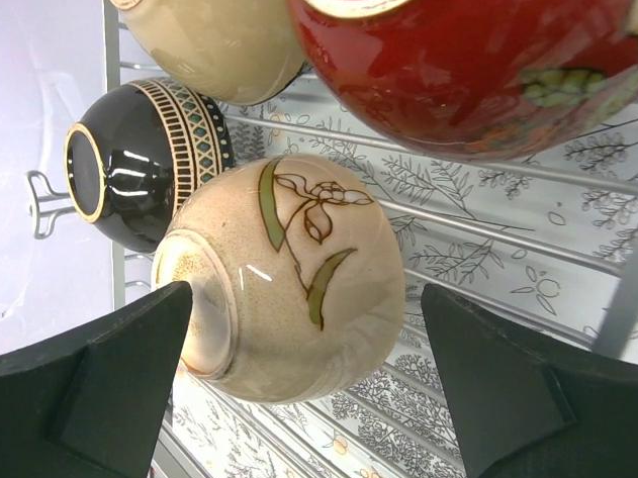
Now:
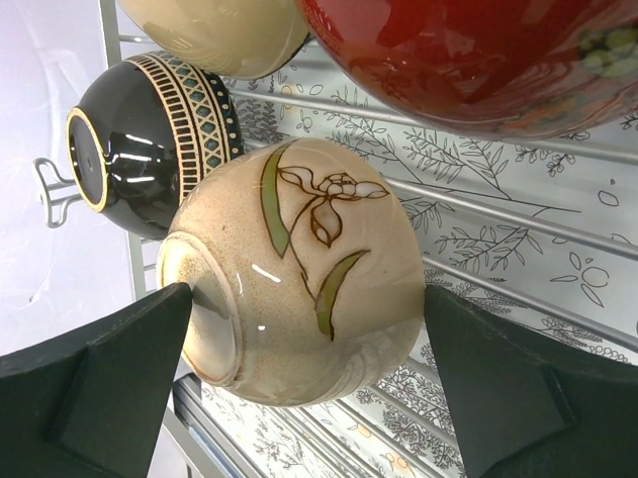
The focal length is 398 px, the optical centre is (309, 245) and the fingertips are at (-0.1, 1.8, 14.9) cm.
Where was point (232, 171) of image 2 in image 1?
[230, 177]
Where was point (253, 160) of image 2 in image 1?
[250, 168]
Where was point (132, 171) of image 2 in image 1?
[129, 185]
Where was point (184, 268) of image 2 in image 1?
[181, 266]
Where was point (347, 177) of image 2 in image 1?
[336, 185]
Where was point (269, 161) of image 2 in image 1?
[265, 169]
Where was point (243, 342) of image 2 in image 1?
[238, 330]
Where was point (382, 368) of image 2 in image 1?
[358, 371]
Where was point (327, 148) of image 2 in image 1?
[317, 160]
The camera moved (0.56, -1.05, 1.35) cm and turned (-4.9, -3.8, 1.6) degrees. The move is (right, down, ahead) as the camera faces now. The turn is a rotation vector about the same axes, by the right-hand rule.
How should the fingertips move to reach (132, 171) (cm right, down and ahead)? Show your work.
Match in image 1: (129, 185)
Lens distortion: small
Without the rotation = (129, 185) rotated by (4.9, 3.8, -1.6) degrees = (155, 156)
Shift in x = 155 - 132 = 23 px
Pixels from centre = 155 - 309 = -154 px
Depth = (focal length × move right - pixels from centre × move ahead) / shift = (398 × 0.56 - (-154) × 1.35) / 23 = (222.88 - (-207.9)) / 23 = 430.78 / 23 = 18.7 cm
Right of the camera = (x - centre x) × depth / focal length = (132 - 309) × 18.7 / 398 = -8.3 cm
Down from the camera = (y - centre y) × depth / focal length = (171 - 245) × 18.7 / 398 = -3.5 cm
From the fingertips = (right, down, depth) - fingertips = (-8.3, -3.5, 18.7) - (-0.1, 1.8, 14.9) = (-8.2, -5.3, 3.8) cm
Is that point where the fingertips would close? no
